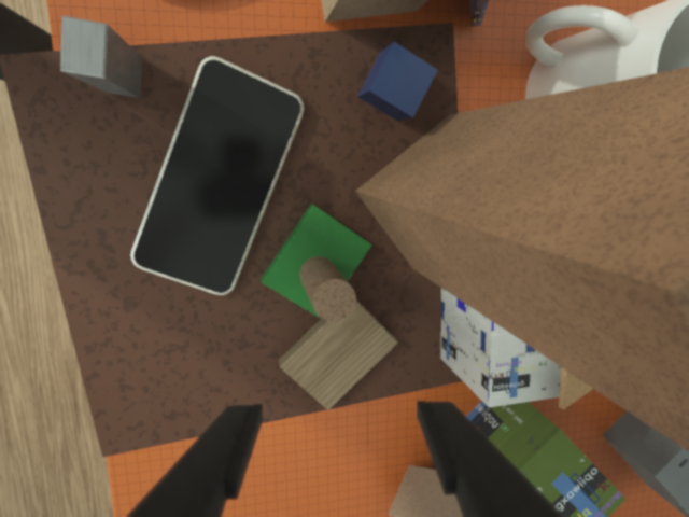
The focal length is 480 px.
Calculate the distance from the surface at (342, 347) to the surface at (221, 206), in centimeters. 13 centimetres
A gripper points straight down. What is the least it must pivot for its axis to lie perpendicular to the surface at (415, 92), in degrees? 0 degrees
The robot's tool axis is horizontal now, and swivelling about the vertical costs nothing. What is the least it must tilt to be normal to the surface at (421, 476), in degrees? 0 degrees
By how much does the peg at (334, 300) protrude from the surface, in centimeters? 6 centimetres
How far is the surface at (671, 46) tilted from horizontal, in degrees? 90 degrees
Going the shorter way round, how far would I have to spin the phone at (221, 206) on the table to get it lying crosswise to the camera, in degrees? 67 degrees
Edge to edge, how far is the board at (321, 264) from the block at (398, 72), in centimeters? 8 centimetres
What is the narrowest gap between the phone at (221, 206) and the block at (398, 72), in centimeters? 4 centimetres
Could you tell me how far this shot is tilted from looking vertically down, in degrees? 17 degrees
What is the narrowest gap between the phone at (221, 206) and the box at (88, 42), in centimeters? 3 centimetres
